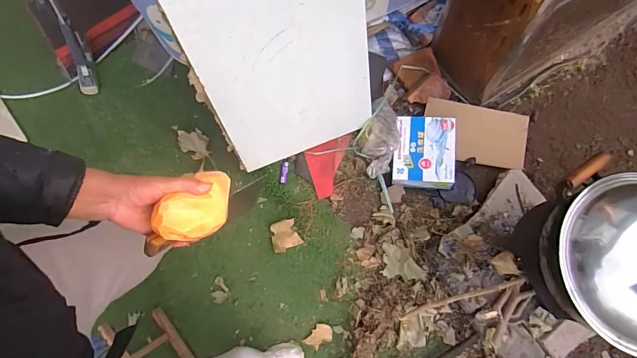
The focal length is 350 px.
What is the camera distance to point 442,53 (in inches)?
52.37

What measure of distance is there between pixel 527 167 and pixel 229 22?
112.0 centimetres

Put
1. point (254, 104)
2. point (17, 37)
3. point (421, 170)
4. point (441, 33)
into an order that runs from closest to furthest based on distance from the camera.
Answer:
point (254, 104) < point (421, 170) < point (441, 33) < point (17, 37)

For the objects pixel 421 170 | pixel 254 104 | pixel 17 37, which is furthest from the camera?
pixel 17 37

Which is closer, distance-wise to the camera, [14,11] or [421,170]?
[421,170]

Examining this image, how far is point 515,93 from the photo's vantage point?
131.0 cm

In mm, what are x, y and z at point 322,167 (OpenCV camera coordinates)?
(14, -40, 1224)

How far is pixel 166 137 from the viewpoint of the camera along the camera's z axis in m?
1.329

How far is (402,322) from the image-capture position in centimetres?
114.2

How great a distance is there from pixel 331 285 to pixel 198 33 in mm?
842

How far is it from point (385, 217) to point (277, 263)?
1.324ft

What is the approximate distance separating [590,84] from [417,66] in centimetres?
66.4

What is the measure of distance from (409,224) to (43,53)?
1553mm

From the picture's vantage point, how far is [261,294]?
3.960ft

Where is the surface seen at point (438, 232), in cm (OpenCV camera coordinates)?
(40.5, 18.2, 118.3)

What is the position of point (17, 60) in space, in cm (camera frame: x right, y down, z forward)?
(-118.7, -46.7, 142.4)

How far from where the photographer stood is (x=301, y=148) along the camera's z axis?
47.18 inches

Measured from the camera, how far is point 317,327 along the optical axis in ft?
3.804

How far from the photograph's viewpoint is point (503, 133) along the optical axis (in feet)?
4.024

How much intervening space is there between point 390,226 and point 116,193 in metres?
0.907

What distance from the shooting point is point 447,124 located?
46.88 inches

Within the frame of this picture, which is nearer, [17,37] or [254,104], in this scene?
[254,104]
